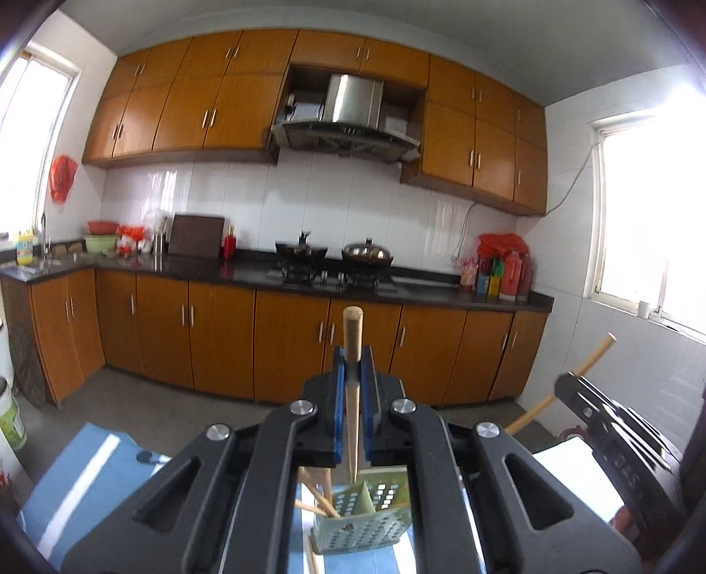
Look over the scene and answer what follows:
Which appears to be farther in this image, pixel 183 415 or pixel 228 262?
pixel 228 262

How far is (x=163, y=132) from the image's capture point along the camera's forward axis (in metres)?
1.193

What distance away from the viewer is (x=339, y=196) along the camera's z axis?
179.6 centimetres

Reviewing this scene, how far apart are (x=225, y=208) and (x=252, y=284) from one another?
0.803 m

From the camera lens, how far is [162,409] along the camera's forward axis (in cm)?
114.7

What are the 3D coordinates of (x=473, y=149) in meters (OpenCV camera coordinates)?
(0.789, -0.905, 1.481)

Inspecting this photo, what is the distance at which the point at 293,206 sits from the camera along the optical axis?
176.9 centimetres

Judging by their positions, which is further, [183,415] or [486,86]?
[486,86]

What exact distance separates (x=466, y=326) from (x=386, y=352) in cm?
49.6

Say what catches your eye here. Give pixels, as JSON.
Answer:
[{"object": "perforated green utensil holder", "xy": [366, 526]}, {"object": "tapered wooden chopstick", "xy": [353, 389]}]

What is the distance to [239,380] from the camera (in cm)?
137.3

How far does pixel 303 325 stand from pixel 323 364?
248 millimetres

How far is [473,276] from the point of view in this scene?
6.258 ft

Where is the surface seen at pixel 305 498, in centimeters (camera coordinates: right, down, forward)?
(-7.8, 34.5, 34.2)

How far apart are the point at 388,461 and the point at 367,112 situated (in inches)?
69.18

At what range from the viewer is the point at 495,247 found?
181.2 centimetres

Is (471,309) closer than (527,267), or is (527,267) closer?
(471,309)

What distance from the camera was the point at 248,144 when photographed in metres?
1.305
